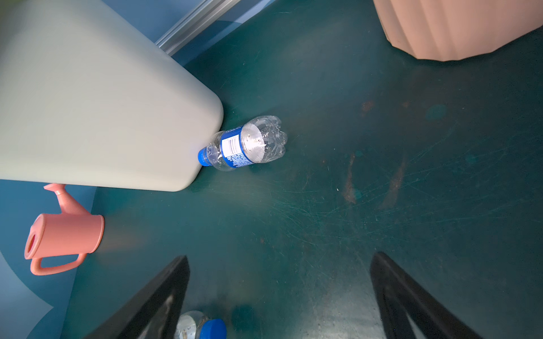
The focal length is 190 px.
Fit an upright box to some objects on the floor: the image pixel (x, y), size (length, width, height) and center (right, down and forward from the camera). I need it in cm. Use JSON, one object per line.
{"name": "clear plastic bottle", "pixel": [261, 139], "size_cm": [14.9, 5.3, 5.9], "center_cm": [-4.8, -2.5, 29.4]}

